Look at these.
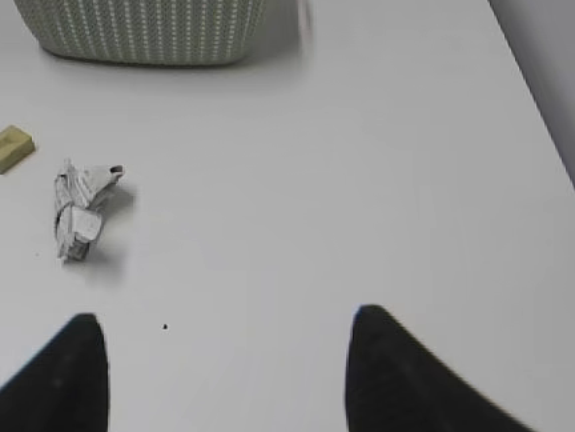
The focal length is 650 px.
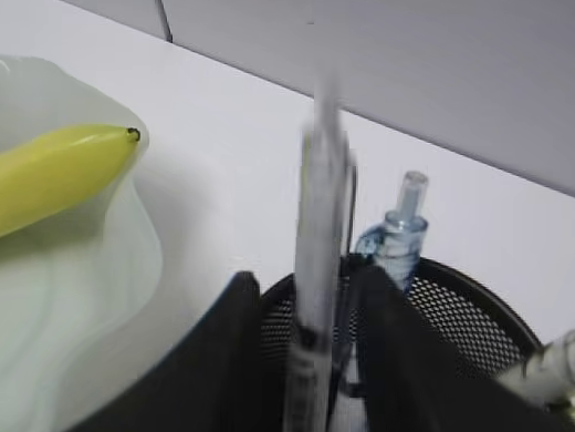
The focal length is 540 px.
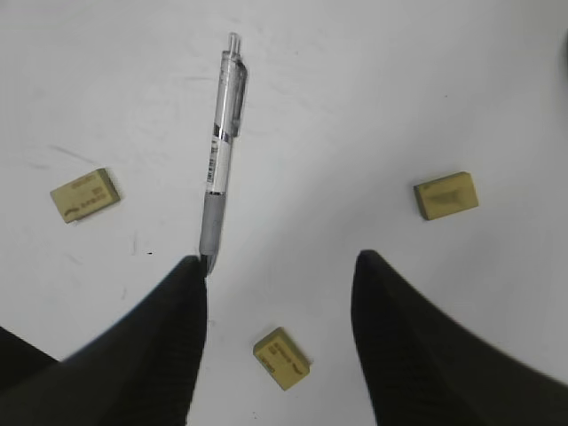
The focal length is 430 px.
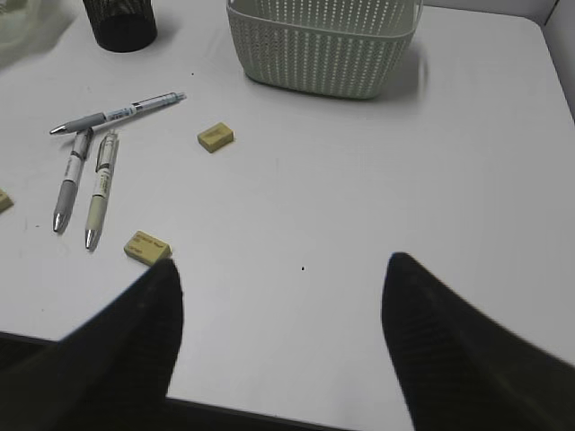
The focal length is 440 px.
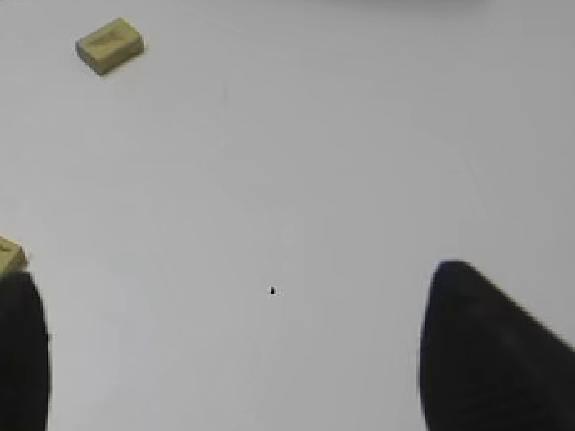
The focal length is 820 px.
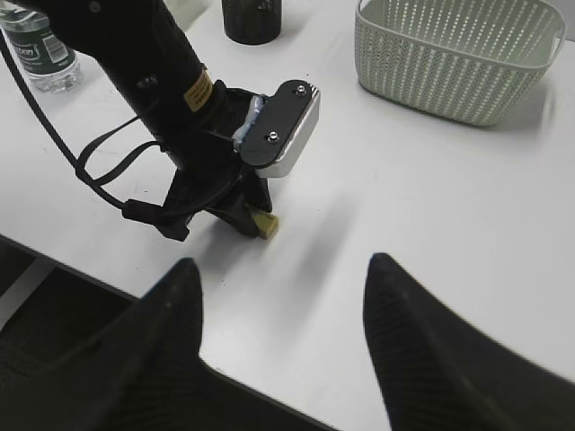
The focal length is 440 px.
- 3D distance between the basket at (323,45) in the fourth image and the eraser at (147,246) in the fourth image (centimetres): 26.2
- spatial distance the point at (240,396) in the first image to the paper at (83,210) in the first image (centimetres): 14.2
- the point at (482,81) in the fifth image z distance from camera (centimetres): 46.2
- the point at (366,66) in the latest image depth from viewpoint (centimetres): 49.2
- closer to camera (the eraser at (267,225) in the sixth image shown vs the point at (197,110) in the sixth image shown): point at (197,110) in the sixth image shown
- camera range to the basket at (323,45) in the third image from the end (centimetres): 45.2
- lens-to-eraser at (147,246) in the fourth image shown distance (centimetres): 37.0
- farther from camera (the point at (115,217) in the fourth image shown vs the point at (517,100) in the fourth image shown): point at (517,100) in the fourth image shown
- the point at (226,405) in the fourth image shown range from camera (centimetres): 30.8
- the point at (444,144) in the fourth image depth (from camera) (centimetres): 47.4
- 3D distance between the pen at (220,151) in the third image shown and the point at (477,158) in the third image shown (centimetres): 15.7
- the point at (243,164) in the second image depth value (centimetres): 28.2
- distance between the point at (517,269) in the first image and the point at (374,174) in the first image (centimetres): 11.0
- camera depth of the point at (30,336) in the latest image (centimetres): 101.5
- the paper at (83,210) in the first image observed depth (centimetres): 38.0
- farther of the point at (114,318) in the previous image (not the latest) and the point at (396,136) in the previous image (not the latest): point at (396,136) in the previous image (not the latest)
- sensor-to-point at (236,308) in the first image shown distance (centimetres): 37.9
